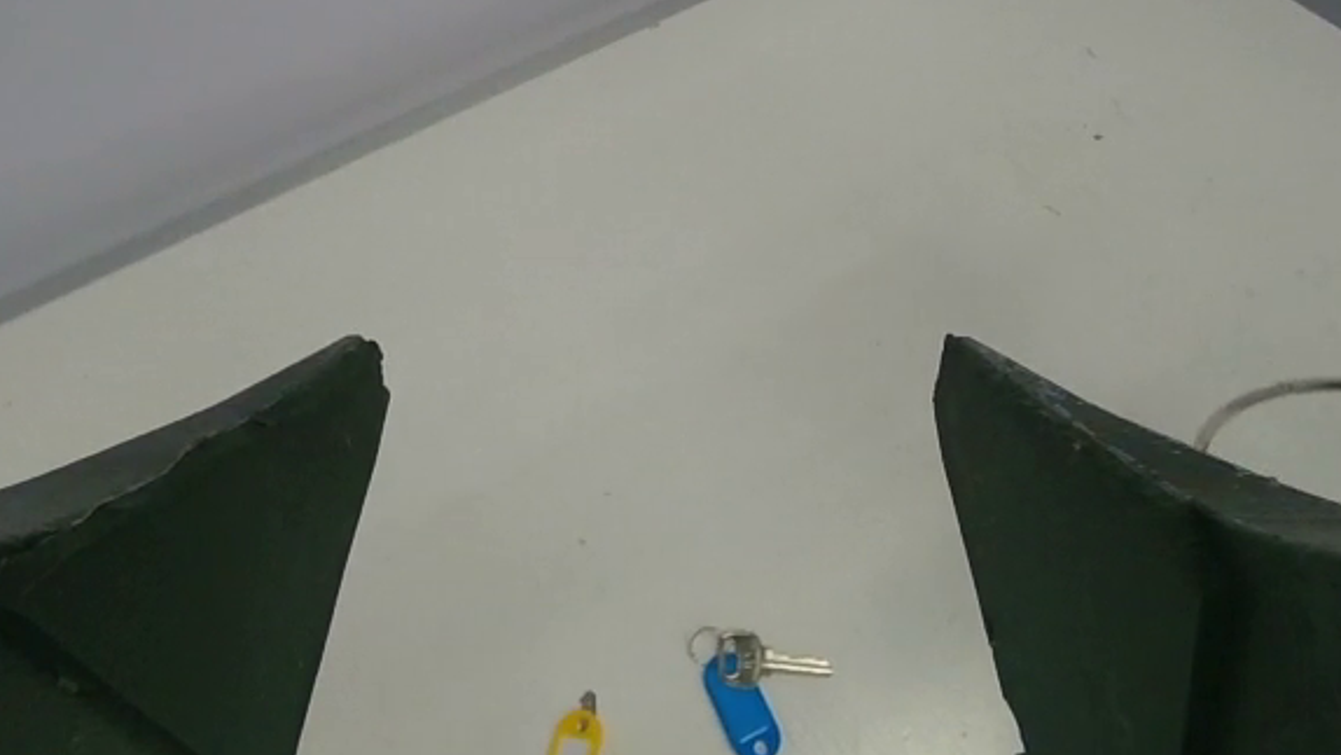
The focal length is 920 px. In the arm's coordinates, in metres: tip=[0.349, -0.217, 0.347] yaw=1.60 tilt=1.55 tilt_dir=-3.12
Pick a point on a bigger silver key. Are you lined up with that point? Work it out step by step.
Bigger silver key: at (746, 660)
Spot straight below the gripper: (685, 738)
Offset right in the picture ~ 0.028 m
Offset up in the picture ~ 0.031 m
Picture right, in the arm's axes = (cos(yaw), sin(yaw)) = (cos(1.60), sin(1.60)) = (-0.029, 1.000)
Picture up, in the arm's axes = (-sin(yaw), cos(yaw)) = (-1.000, -0.029)
Move = offset right * picture right + offset up * picture up = 0.028 * (-0.029, 1.000) + 0.031 * (-1.000, -0.029) = (-0.032, 0.027) m
Target = tip + move = (0.349, -0.217) + (-0.032, 0.027) = (0.317, -0.190) m
Length of the move = sqrt((-0.032)**2 + 0.027**2) = 0.042 m
Lined up (within 0.02 m)? 0.042 >= 0.02, so no
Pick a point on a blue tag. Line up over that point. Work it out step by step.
Blue tag: at (741, 707)
Spot straight below the gripper: (685, 738)
Offset right in the picture ~ 0.025 m
Offset up in the picture ~ 0.012 m
Picture right, in the arm's axes = (cos(yaw), sin(yaw)) = (cos(1.60), sin(1.60)) = (-0.029, 1.000)
Picture up, in the arm's axes = (-sin(yaw), cos(yaw)) = (-1.000, -0.029)
Move = offset right * picture right + offset up * picture up = 0.025 * (-0.029, 1.000) + 0.012 * (-1.000, -0.029) = (-0.013, 0.025) m
Target = tip + move = (0.349, -0.217) + (-0.013, 0.025) = (0.336, -0.192) m
Length of the move = sqrt((-0.013)**2 + 0.025**2) = 0.028 m
Already lined up (within 0.02 m)? 0.028 >= 0.02, so no
